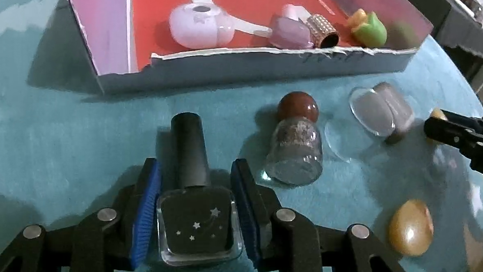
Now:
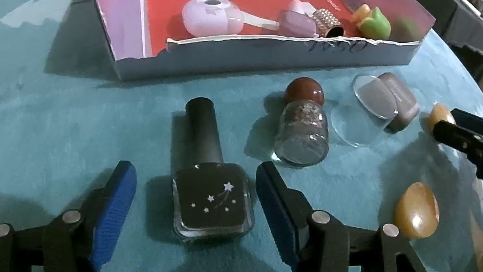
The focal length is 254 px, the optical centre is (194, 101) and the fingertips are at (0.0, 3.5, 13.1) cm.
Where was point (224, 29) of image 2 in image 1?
[213, 40]
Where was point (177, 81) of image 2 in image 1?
[164, 94]
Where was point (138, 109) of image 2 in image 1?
[122, 126]
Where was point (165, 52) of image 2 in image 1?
[150, 68]
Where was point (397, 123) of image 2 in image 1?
[393, 137]
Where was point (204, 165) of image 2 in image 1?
[190, 189]
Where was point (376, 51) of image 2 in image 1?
[372, 60]
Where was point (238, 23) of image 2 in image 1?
[228, 32]
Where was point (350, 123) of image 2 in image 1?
[345, 137]
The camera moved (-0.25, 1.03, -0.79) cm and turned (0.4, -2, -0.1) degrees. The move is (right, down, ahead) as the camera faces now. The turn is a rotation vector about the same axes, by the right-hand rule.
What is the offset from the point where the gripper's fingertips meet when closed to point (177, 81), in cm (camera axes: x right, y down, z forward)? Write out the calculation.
In image 1: (164, 94)
Lens distortion: small
With the camera's turn undone = (164, 94) rotated by (-0.4, 2, 0.1) degrees = (173, 96)
Disparity in y = 96 - 81 = 15 px
Pixels from centre = 96 - 101 = -5 px
Depth = (focal length * move down - pixels from centre * move ahead) / disparity = (254 * 1.03 - (-5) * (-0.79)) / 15 = (261.62 - 3.95) / 15 = 257.67 / 15 = 17.2 cm
Right of the camera = (x - centre x) * depth / focal length = (177 - 194) * 17.2 / 254 = -1.2 cm
Down from the camera = (y - centre y) * depth / focal length = (81 - 101) * 17.2 / 254 = -1.4 cm
Offset = (right, down, depth) - fingertips = (-1.2, -1.4, 17.2) - (0.0, 3.5, 13.1) = (-1.2, -4.9, 4.1) cm
If I closed now, would that point be between the fingertips? no
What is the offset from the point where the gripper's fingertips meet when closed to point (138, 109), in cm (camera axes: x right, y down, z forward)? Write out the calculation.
In image 1: (122, 126)
Lens distortion: small
With the camera's turn undone = (122, 126) rotated by (-0.4, 2, 0.1) degrees = (131, 127)
Disparity in y = 127 - 109 = 18 px
Pixels from centre = 127 - 101 = 26 px
Depth = (focal length * move down - pixels from centre * move ahead) / disparity = (254 * 1.03 - 26 * (-0.79)) / 18 = (261.62 - (-20.54)) / 18 = 282.16 / 18 = 15.7 cm
Right of the camera = (x - centre x) * depth / focal length = (138 - 194) * 15.7 / 254 = -3.5 cm
Down from the camera = (y - centre y) * depth / focal length = (109 - 101) * 15.7 / 254 = 0.5 cm
Offset = (right, down, depth) - fingertips = (-3.5, 0.5, 15.7) - (0.0, 3.5, 13.1) = (-3.5, -3.0, 2.6) cm
If I closed now, would that point be between the fingertips? no
